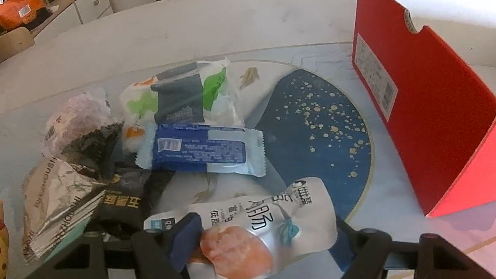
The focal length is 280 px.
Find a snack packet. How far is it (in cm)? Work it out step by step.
Location: (171, 147)
Endpoints: (142, 144), (264, 152)
Size in the image = √((264 − 142)² + (152 − 144)²) = 122 px
True size ≈ 9.9 cm
Depth = focal length × true size / size in the image = 280 × 9.9 / 122 = 22.7 cm
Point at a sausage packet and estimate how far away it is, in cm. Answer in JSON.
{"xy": [251, 237], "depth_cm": 12.5}
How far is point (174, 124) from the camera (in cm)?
23.4
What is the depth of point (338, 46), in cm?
33.9
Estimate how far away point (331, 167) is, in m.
0.22
